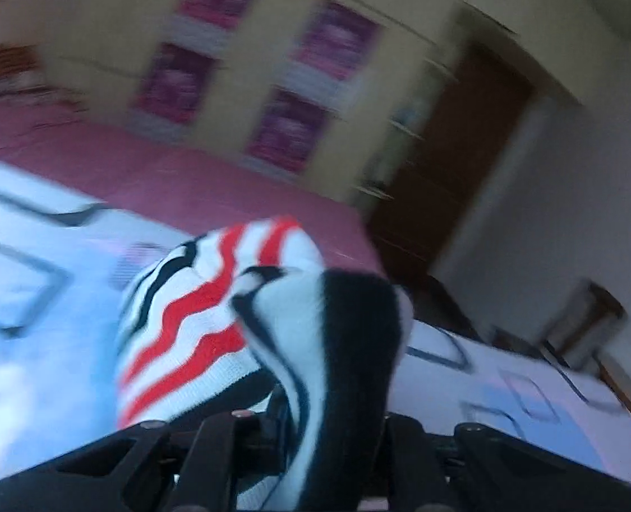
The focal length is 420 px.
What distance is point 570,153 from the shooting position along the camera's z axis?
2556mm

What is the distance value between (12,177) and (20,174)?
0.02 metres

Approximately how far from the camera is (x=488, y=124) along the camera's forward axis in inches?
118.52

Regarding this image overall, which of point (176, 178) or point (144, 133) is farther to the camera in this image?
point (144, 133)

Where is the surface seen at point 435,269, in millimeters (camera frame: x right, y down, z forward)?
(1049, 109, 3537)

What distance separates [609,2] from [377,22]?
1705mm

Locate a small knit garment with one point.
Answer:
[211, 321]

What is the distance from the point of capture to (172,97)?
2217mm

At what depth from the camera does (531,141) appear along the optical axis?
298.2cm

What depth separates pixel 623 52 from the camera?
7.180 ft

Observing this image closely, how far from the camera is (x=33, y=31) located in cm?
146.6

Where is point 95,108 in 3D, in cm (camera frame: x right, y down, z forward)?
(-130.6, -91.5, 213.2)

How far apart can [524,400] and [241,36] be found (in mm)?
2290

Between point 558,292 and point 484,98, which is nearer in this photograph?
point 558,292

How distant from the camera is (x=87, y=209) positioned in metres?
0.45

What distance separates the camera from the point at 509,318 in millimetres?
2636

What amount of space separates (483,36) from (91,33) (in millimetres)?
2584

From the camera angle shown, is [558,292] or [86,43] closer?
[86,43]
